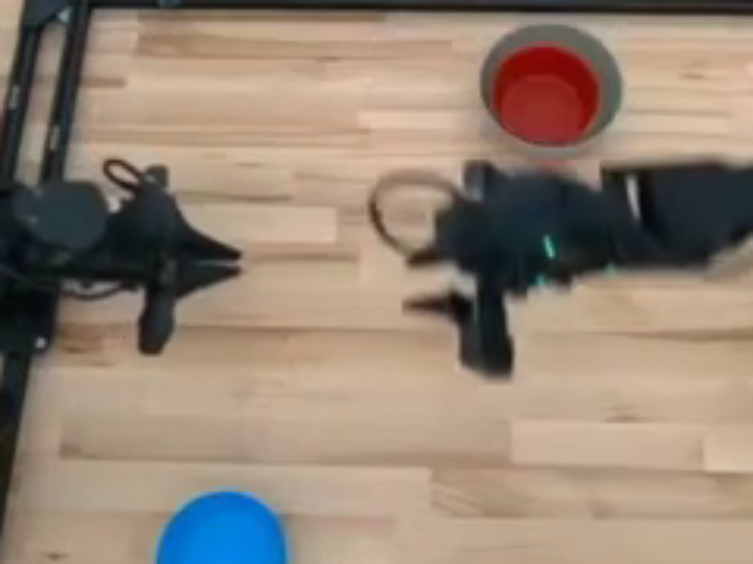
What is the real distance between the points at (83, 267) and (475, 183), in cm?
35.9
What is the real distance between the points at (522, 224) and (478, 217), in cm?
7.4
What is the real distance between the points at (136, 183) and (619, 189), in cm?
43.2
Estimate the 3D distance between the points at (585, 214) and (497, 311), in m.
0.139
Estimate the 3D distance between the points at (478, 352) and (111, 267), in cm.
35.4
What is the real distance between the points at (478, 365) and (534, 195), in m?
0.152
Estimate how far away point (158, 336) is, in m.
0.875
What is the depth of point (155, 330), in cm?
86.9
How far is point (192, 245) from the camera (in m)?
0.964
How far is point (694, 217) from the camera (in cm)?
70.8
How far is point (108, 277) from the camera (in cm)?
90.5
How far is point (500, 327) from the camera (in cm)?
78.6
